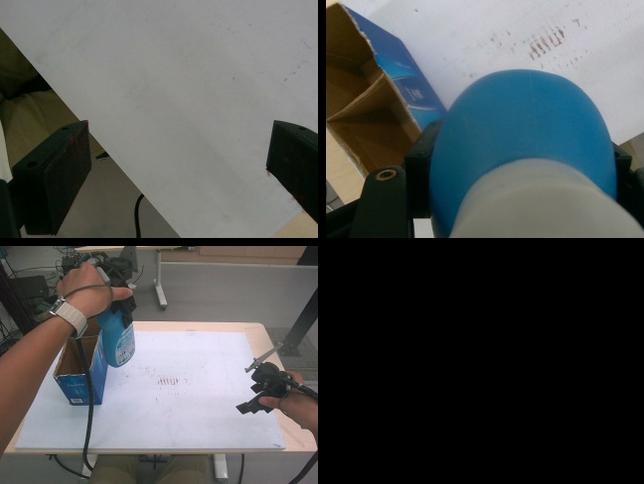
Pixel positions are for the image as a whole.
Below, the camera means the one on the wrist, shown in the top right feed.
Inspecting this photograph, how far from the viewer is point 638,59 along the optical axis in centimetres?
38.4

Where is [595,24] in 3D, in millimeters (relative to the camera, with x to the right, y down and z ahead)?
(194, -167, 376)

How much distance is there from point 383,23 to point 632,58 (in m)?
0.455

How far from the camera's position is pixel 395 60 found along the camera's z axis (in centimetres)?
29.7

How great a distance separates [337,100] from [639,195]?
345 millimetres

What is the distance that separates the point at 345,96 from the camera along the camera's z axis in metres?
0.316

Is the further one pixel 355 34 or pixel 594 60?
pixel 594 60

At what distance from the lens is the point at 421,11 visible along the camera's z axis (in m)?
0.386

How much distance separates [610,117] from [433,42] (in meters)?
0.353

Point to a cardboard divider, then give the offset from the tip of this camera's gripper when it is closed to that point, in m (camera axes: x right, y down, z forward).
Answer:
(360, 102), offset (-0.162, -0.028, 0.148)

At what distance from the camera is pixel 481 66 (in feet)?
1.291

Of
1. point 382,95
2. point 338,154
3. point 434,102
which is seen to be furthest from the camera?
point 338,154

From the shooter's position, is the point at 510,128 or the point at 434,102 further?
the point at 434,102

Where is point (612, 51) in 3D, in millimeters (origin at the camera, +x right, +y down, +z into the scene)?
(227, -121, 381)

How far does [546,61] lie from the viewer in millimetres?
387

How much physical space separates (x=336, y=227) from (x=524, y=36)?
38.3 cm

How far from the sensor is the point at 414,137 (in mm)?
420

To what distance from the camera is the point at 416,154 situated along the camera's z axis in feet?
0.258
